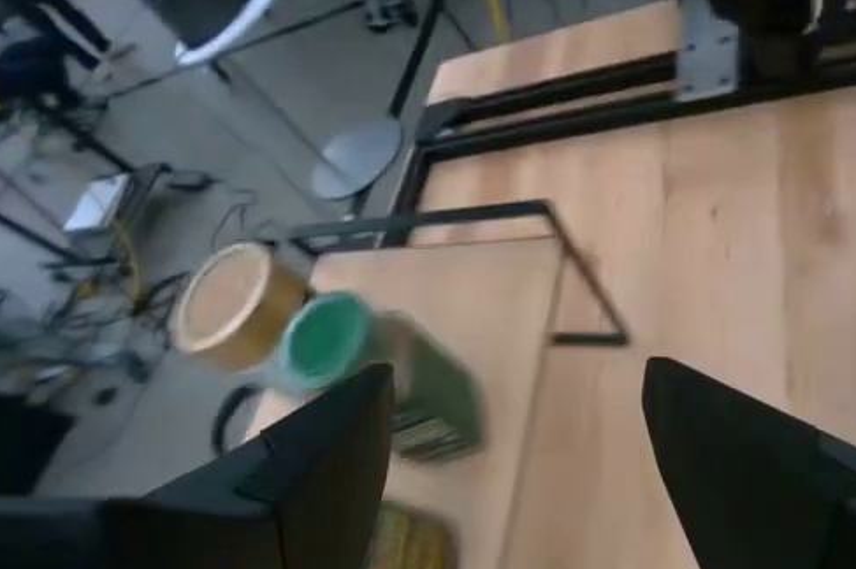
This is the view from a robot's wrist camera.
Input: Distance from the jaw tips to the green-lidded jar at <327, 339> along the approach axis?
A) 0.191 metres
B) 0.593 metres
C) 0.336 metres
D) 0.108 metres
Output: D)
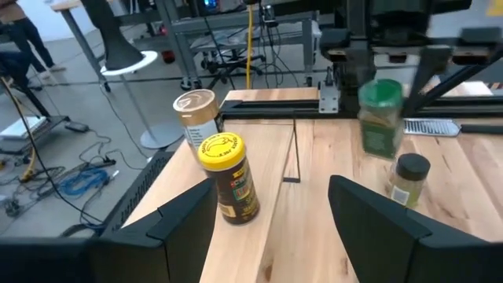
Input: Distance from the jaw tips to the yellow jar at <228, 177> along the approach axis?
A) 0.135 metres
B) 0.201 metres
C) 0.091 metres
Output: A)
